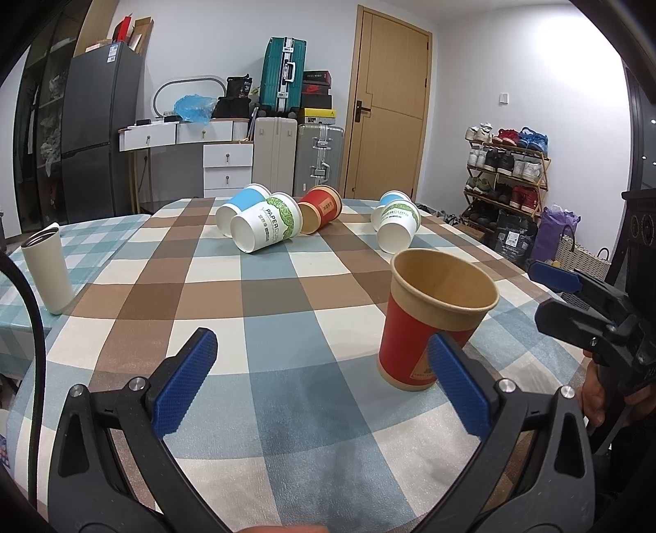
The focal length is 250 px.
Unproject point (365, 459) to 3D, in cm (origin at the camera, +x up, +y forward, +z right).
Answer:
(-11.5, 10.8, 2.5)

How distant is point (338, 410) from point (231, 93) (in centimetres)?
183.6

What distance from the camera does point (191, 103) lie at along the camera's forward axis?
1.32m

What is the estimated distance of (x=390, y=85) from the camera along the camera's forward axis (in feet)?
6.72

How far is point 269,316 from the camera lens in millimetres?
220

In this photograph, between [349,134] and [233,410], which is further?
[349,134]

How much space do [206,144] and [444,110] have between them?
2.29 m

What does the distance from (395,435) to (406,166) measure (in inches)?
108.50

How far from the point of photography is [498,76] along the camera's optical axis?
51.64 inches

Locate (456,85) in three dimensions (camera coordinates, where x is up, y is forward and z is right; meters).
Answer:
(1.731, 1.830, 1.351)

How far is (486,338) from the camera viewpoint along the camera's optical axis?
0.21 metres

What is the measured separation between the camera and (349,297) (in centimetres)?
26.1

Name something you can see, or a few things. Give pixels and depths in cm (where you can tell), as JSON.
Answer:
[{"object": "red paper cup", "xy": [431, 316], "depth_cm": 11.9}, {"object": "beige tumbler", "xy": [45, 273]}]

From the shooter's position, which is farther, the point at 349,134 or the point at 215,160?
the point at 349,134

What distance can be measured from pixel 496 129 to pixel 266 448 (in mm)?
2358

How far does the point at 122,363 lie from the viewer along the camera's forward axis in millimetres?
135

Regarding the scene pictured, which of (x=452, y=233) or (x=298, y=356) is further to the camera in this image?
(x=452, y=233)

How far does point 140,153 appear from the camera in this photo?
1.56m
